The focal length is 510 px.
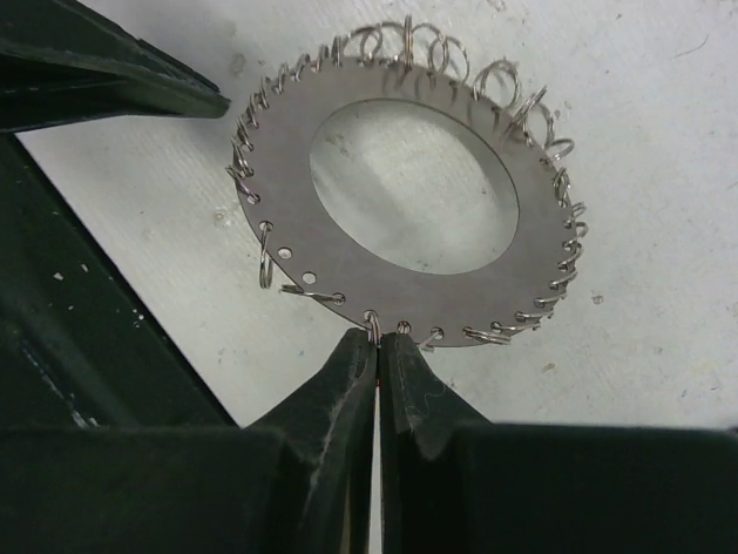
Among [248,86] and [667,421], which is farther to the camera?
[667,421]

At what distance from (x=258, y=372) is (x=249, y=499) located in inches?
9.39

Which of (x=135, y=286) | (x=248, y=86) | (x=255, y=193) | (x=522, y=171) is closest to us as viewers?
(x=255, y=193)

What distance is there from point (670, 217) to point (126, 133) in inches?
10.61

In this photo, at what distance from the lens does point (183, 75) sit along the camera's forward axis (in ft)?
0.453

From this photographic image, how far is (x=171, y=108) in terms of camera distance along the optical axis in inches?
5.88

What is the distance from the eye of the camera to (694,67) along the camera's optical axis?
23.3cm

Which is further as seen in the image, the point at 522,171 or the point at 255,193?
the point at 522,171

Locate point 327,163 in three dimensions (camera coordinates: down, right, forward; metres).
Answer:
(-0.055, -0.020, 0.247)

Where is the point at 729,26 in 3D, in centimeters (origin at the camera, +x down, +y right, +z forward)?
(-11.7, 16.9, 22.9)

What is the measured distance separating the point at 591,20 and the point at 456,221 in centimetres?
11.1

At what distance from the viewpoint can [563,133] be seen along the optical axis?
0.240 metres

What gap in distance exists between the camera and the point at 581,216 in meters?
0.247

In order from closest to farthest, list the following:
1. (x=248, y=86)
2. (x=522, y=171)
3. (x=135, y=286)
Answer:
1. (x=522, y=171)
2. (x=248, y=86)
3. (x=135, y=286)

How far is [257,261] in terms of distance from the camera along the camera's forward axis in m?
0.257

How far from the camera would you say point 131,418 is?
275 millimetres

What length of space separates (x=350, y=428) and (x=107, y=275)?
225mm

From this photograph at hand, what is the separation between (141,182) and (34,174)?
0.053 meters

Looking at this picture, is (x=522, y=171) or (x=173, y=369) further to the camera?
(x=173, y=369)

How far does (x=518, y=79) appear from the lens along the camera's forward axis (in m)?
0.236

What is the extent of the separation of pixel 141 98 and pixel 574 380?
233mm

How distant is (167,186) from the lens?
252 millimetres

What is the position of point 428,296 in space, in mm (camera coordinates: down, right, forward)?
(6, 20, 167)
